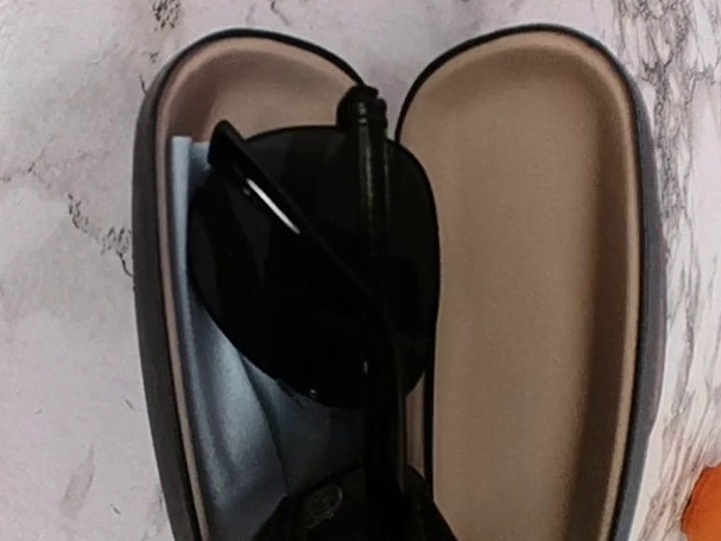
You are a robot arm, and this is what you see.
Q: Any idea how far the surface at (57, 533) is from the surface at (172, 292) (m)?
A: 0.072
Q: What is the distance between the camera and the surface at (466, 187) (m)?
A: 0.096
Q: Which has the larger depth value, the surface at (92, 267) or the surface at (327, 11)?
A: surface at (327, 11)
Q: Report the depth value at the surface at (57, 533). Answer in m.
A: 0.089
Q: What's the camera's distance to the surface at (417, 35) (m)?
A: 0.130
